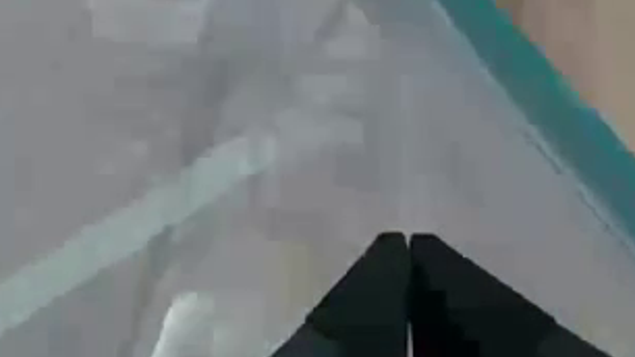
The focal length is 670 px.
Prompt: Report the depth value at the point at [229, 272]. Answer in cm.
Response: 13.8 cm or so.

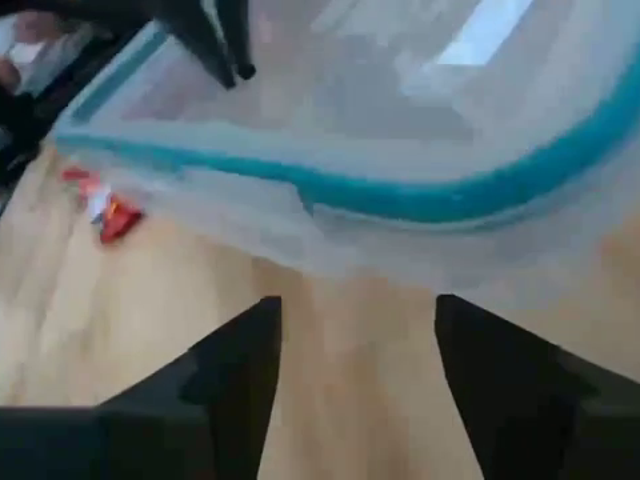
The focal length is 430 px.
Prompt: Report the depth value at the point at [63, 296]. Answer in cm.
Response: 29.0 cm or so.

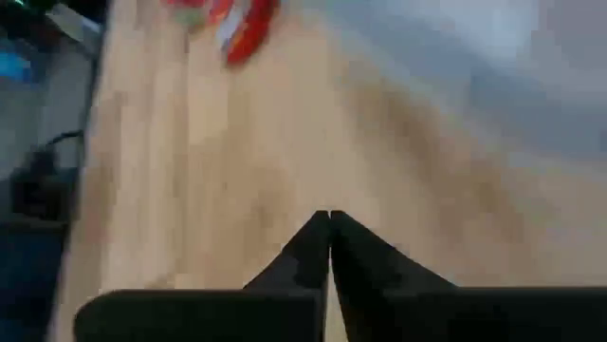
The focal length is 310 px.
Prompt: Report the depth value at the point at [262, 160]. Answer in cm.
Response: 23.2 cm or so.

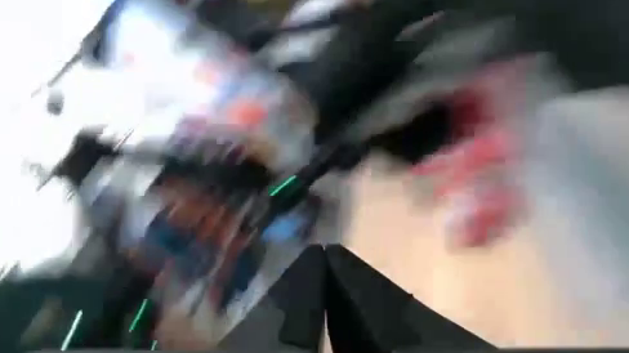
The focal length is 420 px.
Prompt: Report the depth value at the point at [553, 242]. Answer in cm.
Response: 24.0 cm or so.

